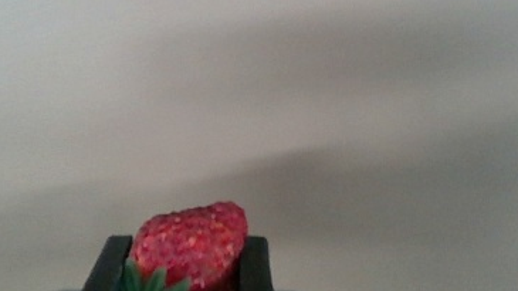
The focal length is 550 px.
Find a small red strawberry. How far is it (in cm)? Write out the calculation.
Location: (182, 286)
Opposite edges: (127, 264), (238, 280)
Apparent span = √((238 - 127)² + (280 - 264)²) = 112 px
Physical span ≈ 2.7 cm
Depth = focal length · physical span / apparent span = 550 · 2.7 / 112 = 13.3 cm
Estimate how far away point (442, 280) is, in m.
0.242
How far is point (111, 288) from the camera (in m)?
0.131
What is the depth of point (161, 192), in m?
0.235
